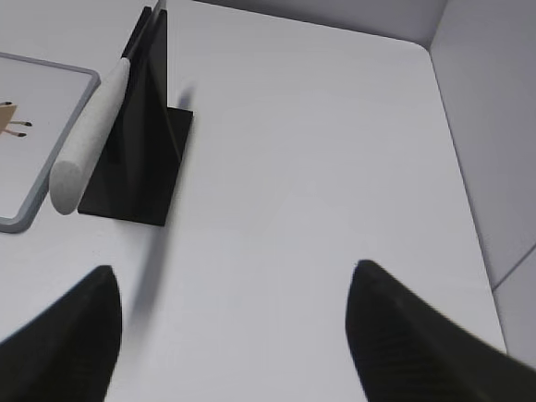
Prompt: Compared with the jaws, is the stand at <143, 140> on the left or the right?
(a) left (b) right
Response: a

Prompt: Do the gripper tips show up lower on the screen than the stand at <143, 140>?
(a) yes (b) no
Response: a

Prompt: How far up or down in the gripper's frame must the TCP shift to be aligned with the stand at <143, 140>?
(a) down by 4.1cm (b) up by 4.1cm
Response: a

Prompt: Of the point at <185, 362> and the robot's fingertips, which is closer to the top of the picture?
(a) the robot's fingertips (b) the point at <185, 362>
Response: a

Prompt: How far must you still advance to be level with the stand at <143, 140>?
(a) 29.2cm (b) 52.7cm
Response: a

